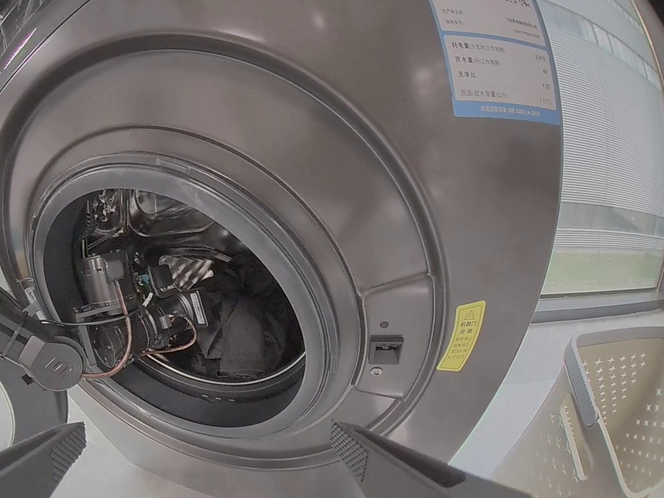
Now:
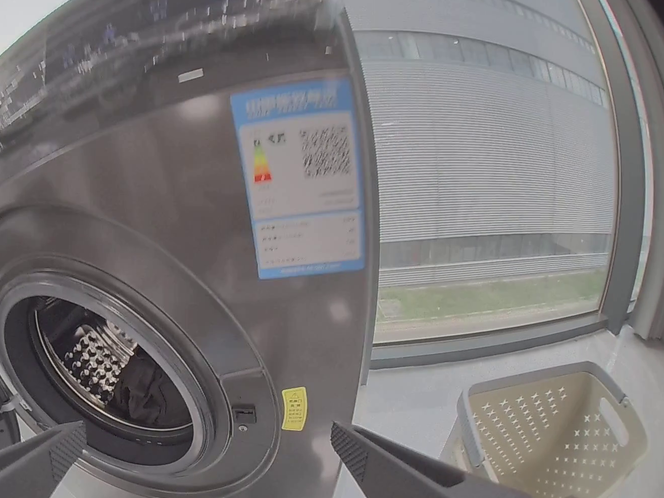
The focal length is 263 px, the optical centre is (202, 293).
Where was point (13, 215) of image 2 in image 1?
[57, 81]
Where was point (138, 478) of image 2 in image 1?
[206, 441]
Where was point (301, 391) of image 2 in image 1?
[480, 307]
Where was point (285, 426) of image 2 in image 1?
[441, 364]
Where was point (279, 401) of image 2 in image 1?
[447, 325]
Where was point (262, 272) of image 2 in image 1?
[457, 106]
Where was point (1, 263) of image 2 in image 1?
[40, 162]
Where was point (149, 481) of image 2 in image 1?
[219, 445]
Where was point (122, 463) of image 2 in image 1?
[189, 423]
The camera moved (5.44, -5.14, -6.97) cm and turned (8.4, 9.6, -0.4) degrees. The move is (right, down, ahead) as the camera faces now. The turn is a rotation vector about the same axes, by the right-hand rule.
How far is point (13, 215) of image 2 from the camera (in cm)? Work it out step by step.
In image 1: (57, 81)
Lens distortion: too large to triangulate
Estimated depth ≈ 20.2 cm
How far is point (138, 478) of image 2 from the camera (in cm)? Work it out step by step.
In image 1: (206, 441)
Lens distortion: too large to triangulate
Estimated depth ≈ 36.1 cm
